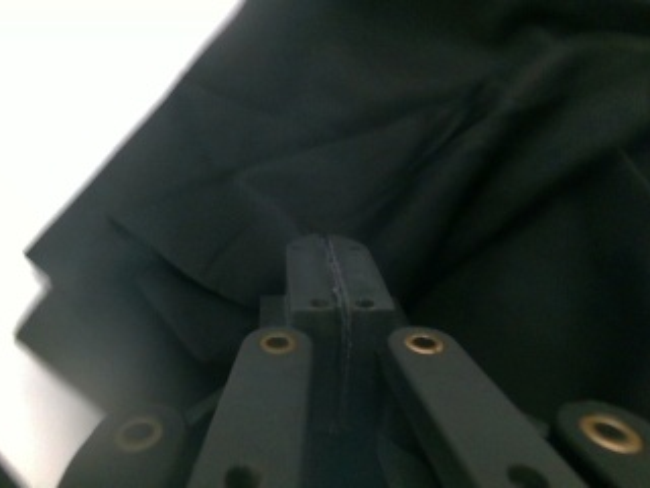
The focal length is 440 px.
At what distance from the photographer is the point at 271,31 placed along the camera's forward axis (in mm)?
206

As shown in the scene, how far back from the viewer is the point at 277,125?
0.189m

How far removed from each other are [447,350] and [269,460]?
3.5cm

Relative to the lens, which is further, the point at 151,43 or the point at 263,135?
the point at 151,43

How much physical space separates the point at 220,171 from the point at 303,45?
2.99 inches

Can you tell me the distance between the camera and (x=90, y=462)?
49 mm

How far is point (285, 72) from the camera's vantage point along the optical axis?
0.200 metres

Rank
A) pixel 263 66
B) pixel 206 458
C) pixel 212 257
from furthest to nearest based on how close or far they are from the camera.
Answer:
1. pixel 263 66
2. pixel 212 257
3. pixel 206 458

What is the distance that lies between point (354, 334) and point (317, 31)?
0.571 ft

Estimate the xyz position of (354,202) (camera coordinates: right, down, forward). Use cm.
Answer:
(1.1, -1.6, 17.1)

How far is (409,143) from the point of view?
0.183 metres

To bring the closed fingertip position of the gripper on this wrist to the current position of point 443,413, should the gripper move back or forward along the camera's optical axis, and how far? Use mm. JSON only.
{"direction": "back", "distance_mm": 55}

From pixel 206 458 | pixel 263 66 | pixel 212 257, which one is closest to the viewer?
pixel 206 458

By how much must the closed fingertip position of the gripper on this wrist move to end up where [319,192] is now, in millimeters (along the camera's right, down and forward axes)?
(0, -29, 60)

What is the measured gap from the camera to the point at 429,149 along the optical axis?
0.182 m

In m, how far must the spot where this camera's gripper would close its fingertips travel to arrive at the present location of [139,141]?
0.116

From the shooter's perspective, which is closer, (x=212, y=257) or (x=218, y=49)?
(x=212, y=257)

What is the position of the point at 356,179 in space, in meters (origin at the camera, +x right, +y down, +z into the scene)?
(0.012, -0.025, 0.175)

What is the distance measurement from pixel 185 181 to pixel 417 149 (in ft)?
0.312

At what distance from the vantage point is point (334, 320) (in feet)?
0.266

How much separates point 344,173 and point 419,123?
4.1 cm

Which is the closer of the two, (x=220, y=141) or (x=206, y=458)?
(x=206, y=458)

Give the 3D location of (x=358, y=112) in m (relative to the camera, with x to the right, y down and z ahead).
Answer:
(0.014, -0.056, 0.192)

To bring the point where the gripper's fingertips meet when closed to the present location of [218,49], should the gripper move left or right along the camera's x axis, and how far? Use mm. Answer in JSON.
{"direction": "left", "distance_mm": 48}

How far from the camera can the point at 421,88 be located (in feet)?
0.649

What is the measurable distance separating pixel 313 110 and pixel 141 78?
0.332ft

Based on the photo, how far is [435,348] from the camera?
0.239 ft
